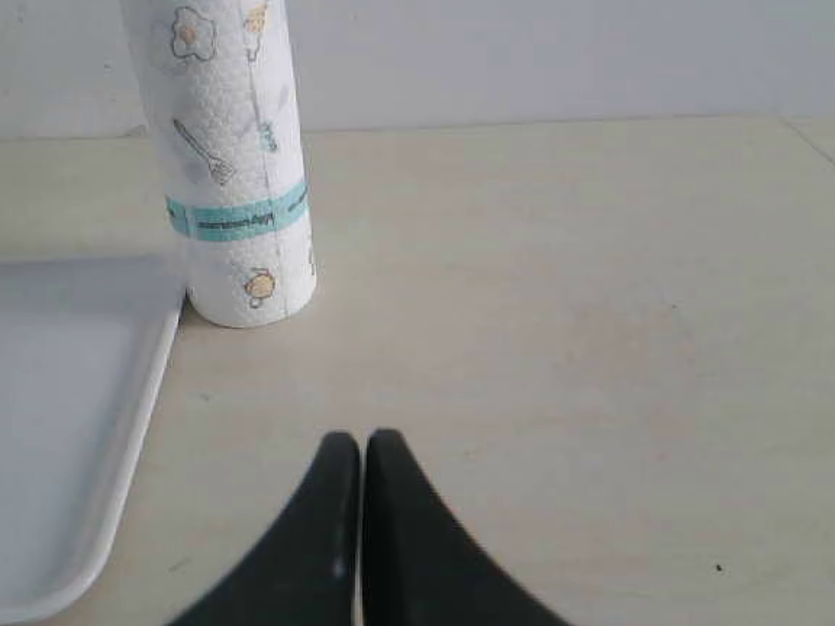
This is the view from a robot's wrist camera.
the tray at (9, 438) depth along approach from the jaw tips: 21.0 cm
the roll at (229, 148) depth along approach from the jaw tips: 26.5 cm
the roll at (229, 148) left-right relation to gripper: Left
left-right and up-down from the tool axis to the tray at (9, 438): 17.6 cm left, then 12.2 cm down
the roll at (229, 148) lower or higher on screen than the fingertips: Higher
